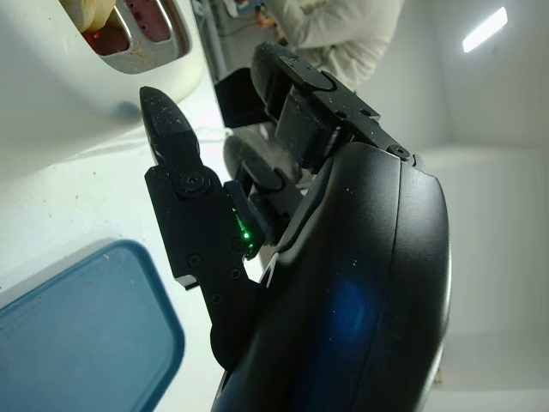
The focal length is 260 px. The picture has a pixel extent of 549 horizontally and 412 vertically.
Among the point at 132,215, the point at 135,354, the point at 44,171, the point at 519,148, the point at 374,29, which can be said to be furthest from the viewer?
the point at 519,148

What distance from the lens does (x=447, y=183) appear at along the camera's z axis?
9.006 ft

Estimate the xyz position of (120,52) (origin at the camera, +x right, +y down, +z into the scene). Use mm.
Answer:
(-63, -64, 110)

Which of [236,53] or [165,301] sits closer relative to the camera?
[165,301]

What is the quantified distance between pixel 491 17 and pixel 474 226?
6.740 feet

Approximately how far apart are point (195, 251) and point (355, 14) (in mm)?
1299

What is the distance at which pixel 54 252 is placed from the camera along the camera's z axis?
0.207 meters

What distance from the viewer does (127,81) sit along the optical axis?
10.0 cm

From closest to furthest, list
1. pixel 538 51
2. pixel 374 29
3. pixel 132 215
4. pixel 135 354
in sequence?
pixel 135 354 < pixel 132 215 < pixel 374 29 < pixel 538 51

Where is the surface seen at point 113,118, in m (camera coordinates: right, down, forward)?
(-0.058, -0.032, 0.099)

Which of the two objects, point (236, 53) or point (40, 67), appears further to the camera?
point (236, 53)

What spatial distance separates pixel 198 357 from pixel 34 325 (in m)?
0.211

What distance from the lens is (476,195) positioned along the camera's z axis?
2.696 m

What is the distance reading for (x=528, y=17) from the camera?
85.88 inches

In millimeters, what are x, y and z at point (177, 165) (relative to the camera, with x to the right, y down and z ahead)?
(-28, -12, 82)

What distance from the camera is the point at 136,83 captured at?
0.104m

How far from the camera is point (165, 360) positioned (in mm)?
286

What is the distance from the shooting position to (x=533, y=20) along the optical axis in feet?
7.074

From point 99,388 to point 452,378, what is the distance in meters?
3.797

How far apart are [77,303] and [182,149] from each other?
0.209 meters

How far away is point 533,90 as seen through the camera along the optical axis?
91.39 inches

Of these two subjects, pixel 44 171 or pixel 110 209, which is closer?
pixel 44 171

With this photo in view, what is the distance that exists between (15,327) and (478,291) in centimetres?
377.5
